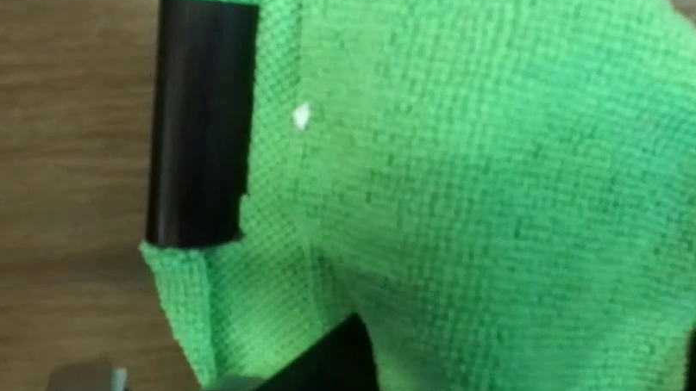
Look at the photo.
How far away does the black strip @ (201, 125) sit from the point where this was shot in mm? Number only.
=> 130
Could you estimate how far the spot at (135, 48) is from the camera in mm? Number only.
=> 139
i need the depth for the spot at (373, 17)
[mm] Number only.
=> 126
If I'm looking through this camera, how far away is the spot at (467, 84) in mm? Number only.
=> 121
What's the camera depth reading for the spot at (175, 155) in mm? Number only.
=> 131
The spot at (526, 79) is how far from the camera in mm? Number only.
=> 121
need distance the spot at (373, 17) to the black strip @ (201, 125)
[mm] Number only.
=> 40
